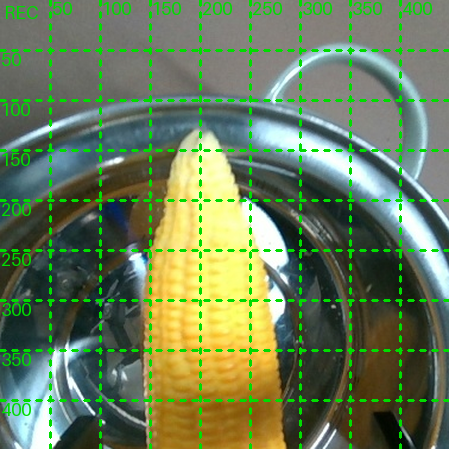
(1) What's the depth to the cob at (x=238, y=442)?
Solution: Close to 14.9 cm.
